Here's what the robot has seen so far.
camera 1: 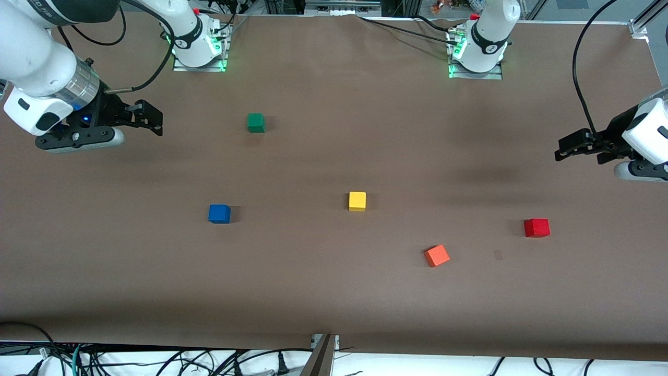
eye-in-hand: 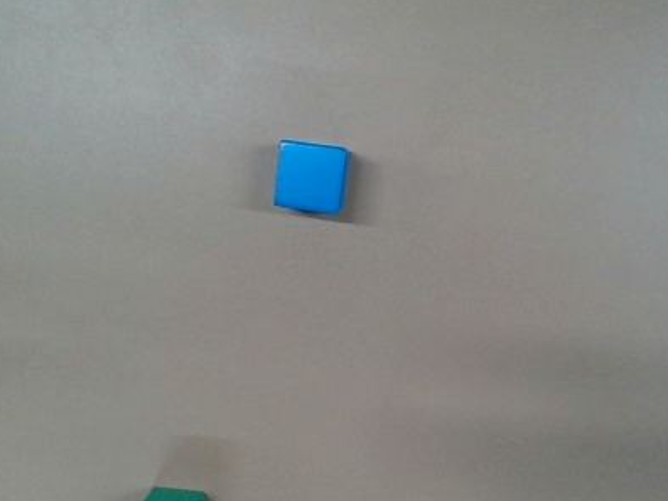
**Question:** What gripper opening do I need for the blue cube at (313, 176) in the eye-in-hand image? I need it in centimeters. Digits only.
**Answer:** 5.4

